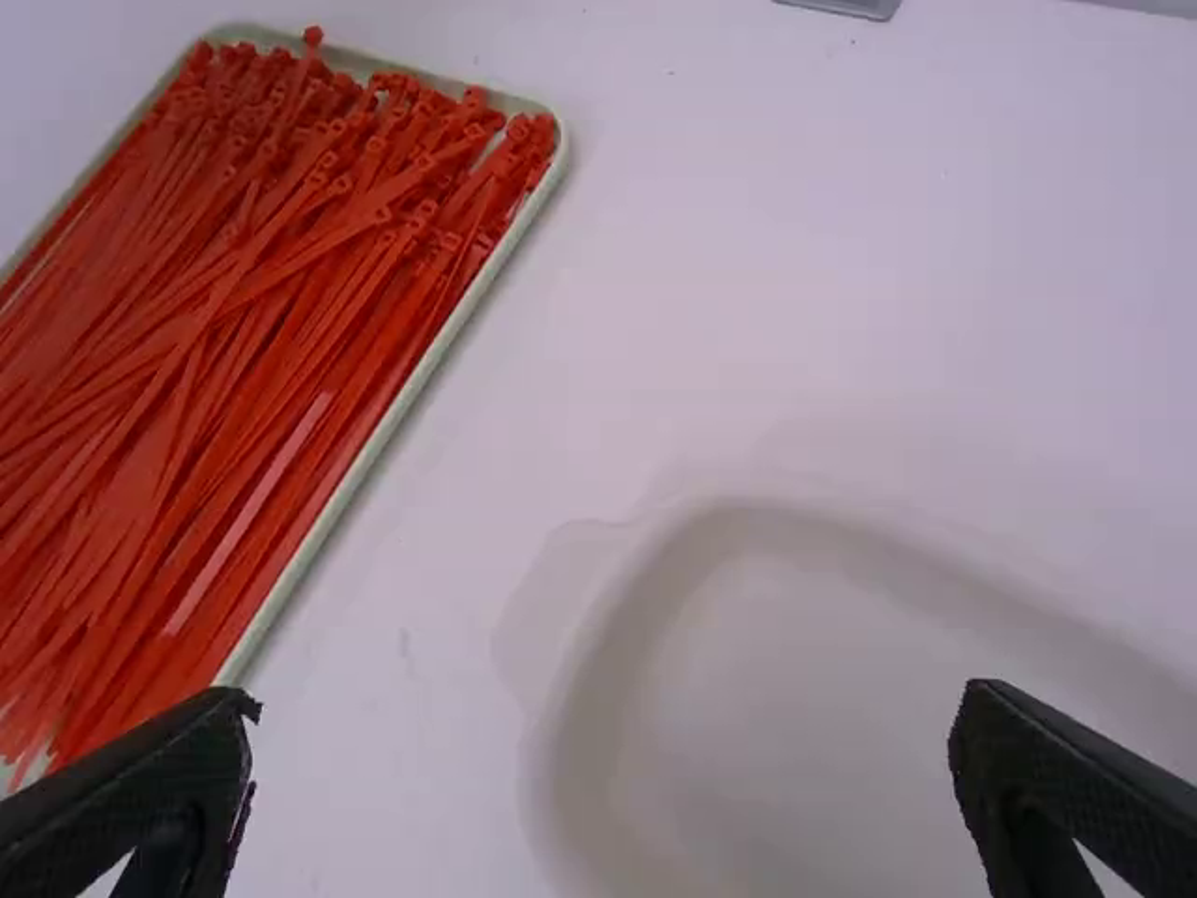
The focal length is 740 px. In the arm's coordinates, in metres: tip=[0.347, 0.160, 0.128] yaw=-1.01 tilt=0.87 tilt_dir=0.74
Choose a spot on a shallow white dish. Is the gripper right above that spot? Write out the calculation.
Shallow white dish: at (578, 541)
Spot straight below the gripper: (711, 751)
Offset right in the picture ≈ -0.046 m
Offset up in the picture ≈ 0.075 m
Picture right, in the arm's axes = (cos(yaw), sin(yaw)) = (cos(-1.01), sin(-1.01)) = (0.532, -0.847)
Picture up, in the arm's axes = (-sin(yaw), cos(yaw)) = (0.847, 0.532)
Move = offset right · picture right + offset up · picture up = -0.046 · (0.532, -0.847) + 0.075 · (0.847, 0.532) = (0.039, 0.079) m
Target = tip + move = (0.347, 0.160) + (0.039, 0.079) = (0.386, 0.239) m
Length of the move = √(0.039² + 0.079²) = 0.088 m
Lined up (within 0.02 m)? 0.088 ≥ 0.02, so no
